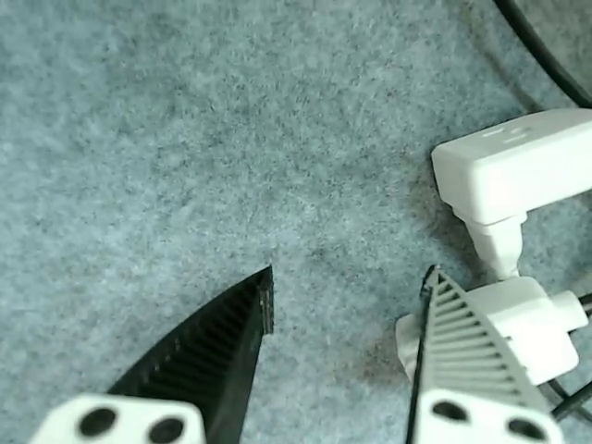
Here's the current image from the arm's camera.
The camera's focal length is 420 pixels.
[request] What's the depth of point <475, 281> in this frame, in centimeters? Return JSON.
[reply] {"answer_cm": 15.1}
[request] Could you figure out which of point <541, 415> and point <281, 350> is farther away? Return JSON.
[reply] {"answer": "point <281, 350>"}
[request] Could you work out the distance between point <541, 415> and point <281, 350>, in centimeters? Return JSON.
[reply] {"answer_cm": 8.5}
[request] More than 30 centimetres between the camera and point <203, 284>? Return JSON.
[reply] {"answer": false}
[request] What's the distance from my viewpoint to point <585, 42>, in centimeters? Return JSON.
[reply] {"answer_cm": 14.2}
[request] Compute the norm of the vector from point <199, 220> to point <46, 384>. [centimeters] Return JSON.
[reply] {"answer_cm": 7.0}
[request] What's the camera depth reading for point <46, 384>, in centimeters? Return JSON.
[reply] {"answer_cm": 13.1}
